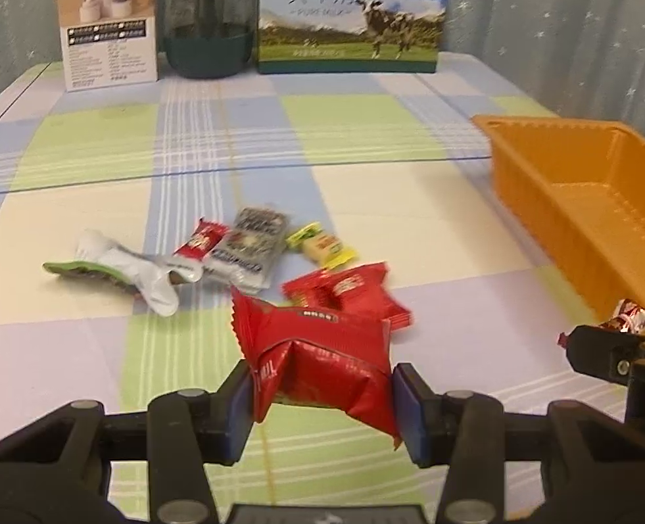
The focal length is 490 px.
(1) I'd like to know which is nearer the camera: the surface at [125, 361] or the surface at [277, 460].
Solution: The surface at [277, 460] is nearer the lens.
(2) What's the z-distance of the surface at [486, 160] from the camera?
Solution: Its depth is about 495 mm.
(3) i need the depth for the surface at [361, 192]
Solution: I'd estimate 426 mm.
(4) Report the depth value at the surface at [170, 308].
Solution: Roughly 284 mm from the viewpoint.
